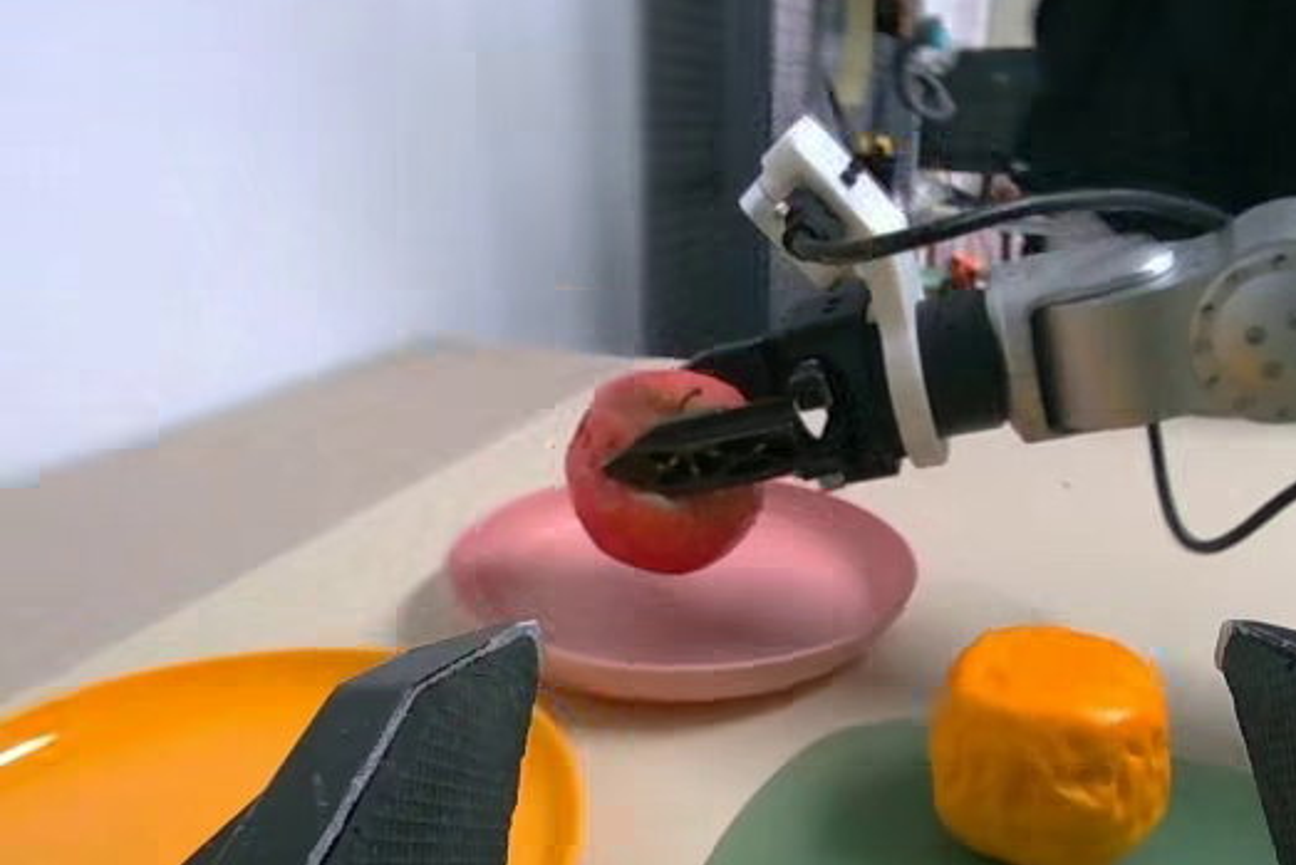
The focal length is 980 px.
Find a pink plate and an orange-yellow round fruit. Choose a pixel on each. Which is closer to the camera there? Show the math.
Pink plate: at (818, 581), depth ≈ 42.4 cm
Orange-yellow round fruit: at (1049, 722), depth ≈ 25.1 cm
Comparison: 25.1 < 42.4
Closer to the camera: orange-yellow round fruit
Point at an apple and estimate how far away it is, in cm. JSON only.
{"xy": [675, 536], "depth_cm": 34.9}
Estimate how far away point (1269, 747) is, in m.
0.091
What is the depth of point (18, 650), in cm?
37.0
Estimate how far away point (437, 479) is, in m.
0.545
